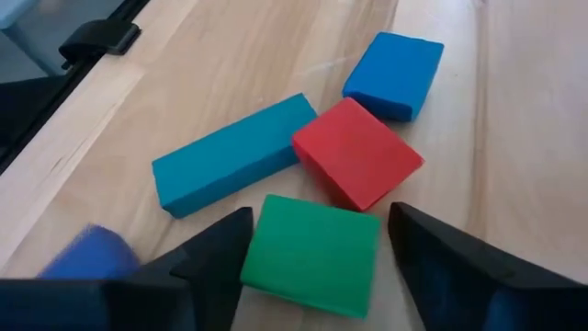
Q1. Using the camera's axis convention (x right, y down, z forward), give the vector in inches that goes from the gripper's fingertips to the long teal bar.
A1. (-1.3, -0.9, 0.0)

